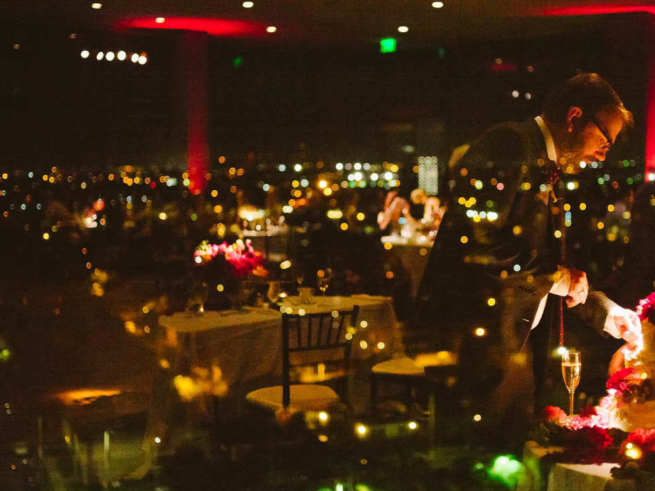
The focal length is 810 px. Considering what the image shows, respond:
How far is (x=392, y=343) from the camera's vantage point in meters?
5.33

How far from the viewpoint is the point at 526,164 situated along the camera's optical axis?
1.97 metres

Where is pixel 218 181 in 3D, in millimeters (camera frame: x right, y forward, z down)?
(-1730, 13058, -1015)

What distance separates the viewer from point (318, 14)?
1051cm

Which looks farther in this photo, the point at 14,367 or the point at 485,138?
the point at 14,367

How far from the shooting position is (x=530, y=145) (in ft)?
6.91

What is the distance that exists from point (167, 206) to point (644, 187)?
1064cm

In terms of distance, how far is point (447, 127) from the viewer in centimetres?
1826

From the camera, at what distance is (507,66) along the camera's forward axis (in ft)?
47.9

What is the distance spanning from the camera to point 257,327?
4.44m

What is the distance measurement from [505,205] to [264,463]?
2.54 meters

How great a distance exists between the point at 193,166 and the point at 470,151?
10.0m

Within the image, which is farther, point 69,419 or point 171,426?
point 69,419

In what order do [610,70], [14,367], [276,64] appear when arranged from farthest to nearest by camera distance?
[276,64] > [610,70] > [14,367]

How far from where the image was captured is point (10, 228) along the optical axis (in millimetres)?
13031

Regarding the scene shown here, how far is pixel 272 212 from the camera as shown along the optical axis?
10703 millimetres

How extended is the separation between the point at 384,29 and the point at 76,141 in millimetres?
6875

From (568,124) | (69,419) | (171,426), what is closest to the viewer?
(568,124)

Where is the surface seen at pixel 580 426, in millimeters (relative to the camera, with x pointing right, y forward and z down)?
(639, 2019, 457)

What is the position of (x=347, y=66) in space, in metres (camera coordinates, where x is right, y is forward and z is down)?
(0.37, 14.58, -3.23)

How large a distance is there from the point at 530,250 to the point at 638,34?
907cm

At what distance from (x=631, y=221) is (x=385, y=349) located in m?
3.04
